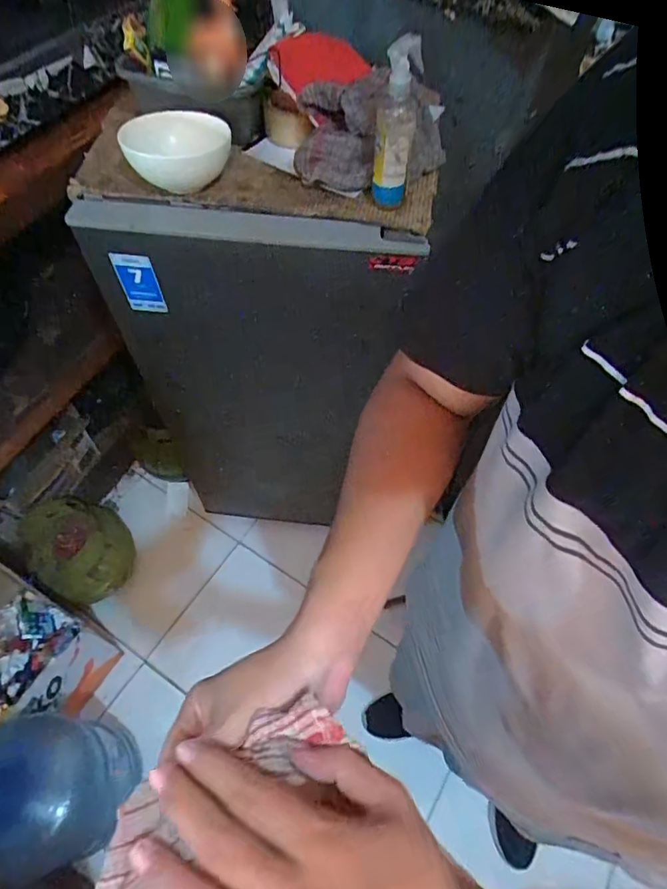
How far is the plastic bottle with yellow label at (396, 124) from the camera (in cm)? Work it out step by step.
Edges: (402, 39), (390, 209)
Actual size: about 21.8 cm
Size in the image = sqrt((402 - 390)^2 + (209 - 39)^2) = 170 px
Focal length: about 510 px
Depth = focal length * actual size / size in the image = 510 * 21.8 / 170 = 65.4 cm
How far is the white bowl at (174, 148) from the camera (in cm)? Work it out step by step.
Edges: (118, 144), (231, 144)
Actual size: about 15.7 cm
Size in the image = 231 - 118 = 113 px
Depth = focal length * actual size / size in the image = 510 * 15.7 / 113 = 70.9 cm
